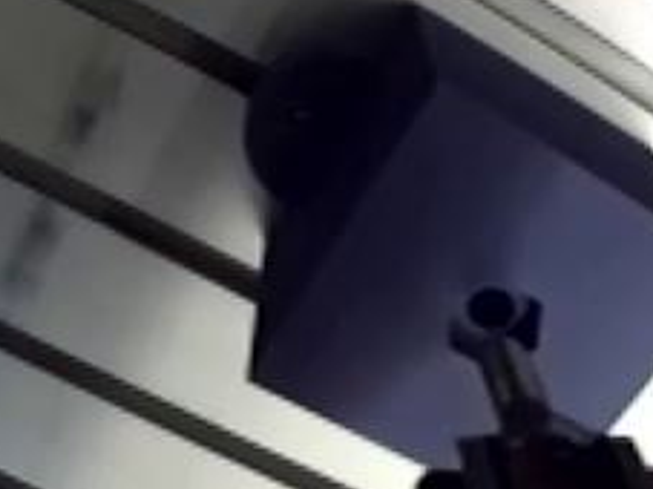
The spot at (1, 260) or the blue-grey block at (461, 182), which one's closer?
The blue-grey block at (461, 182)
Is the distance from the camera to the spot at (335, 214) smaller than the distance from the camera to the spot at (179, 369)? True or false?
True
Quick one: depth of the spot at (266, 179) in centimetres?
27.0 cm
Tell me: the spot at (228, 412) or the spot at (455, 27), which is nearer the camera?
The spot at (455, 27)
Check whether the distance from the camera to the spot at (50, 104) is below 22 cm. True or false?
False
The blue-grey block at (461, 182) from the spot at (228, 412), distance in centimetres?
13.3 cm
